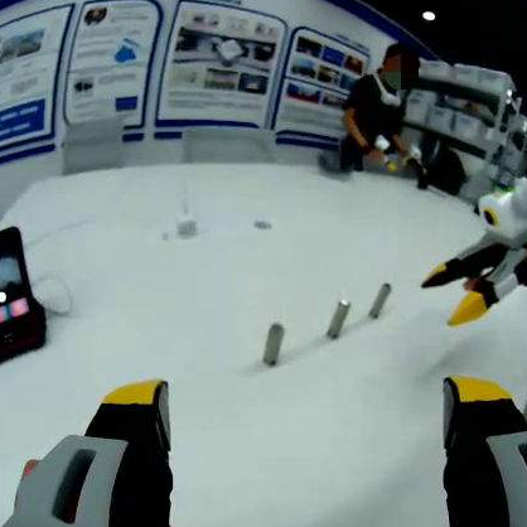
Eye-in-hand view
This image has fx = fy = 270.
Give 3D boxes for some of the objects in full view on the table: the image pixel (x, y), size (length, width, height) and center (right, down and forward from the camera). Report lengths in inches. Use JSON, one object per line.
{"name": "silver metal cylinder", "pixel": [275, 335], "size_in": [0.6, 0.3, 2.2], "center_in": [0.3, 3.4, 10.5]}

